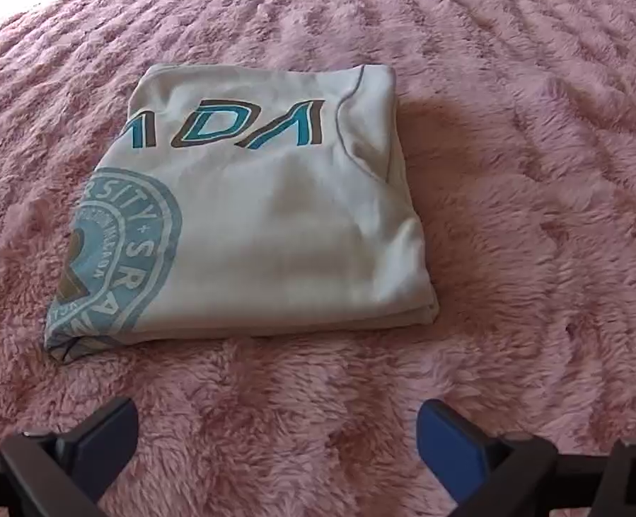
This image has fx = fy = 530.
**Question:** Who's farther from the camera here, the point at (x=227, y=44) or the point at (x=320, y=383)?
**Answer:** point at (x=227, y=44)

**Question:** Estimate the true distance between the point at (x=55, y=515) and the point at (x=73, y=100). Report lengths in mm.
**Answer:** 594

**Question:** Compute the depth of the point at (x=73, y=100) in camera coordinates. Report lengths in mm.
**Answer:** 553

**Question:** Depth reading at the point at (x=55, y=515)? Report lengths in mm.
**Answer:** 60

